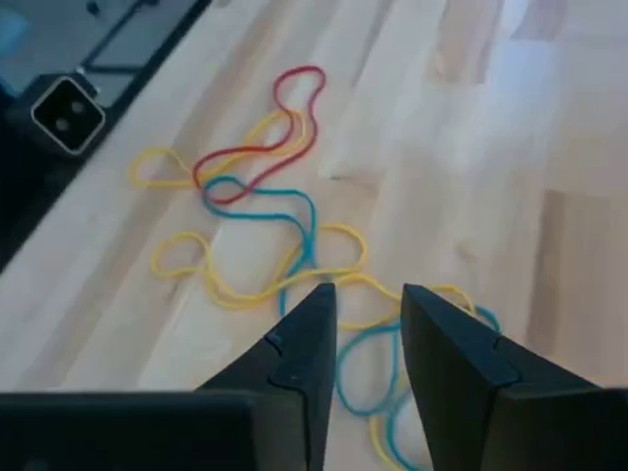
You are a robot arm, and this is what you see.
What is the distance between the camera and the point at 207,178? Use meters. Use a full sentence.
Along the camera's viewing axis, the point at 207,178 is 0.287 meters out.

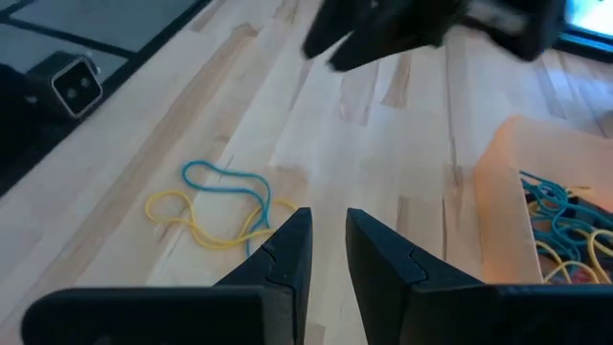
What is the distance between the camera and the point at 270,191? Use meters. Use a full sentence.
Along the camera's viewing axis, the point at 270,191 is 0.284 meters out.

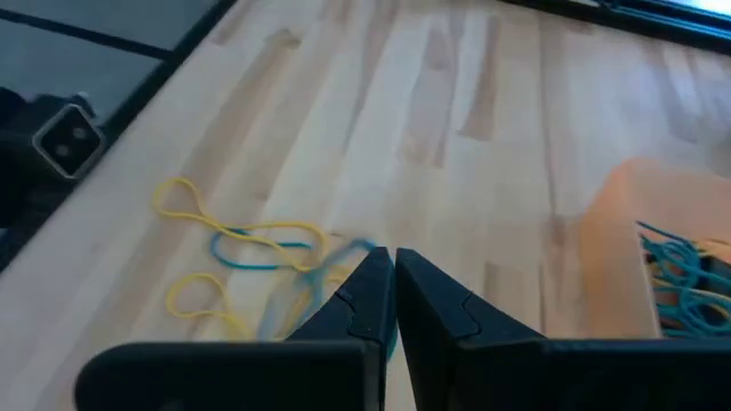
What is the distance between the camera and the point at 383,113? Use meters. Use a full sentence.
Along the camera's viewing axis, the point at 383,113 is 0.363 meters out.

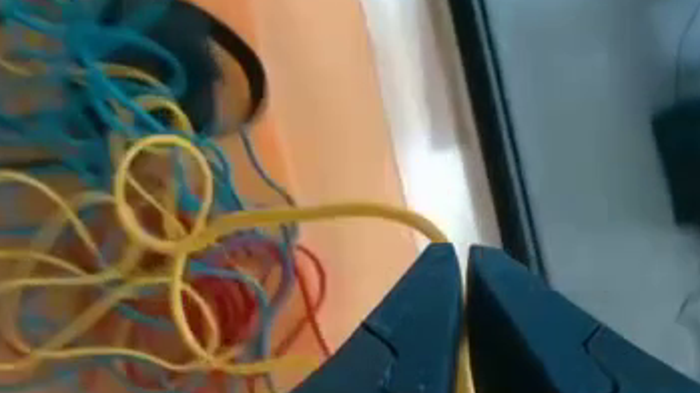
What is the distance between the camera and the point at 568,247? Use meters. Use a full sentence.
Along the camera's viewing axis, the point at 568,247 is 2.030 meters out.

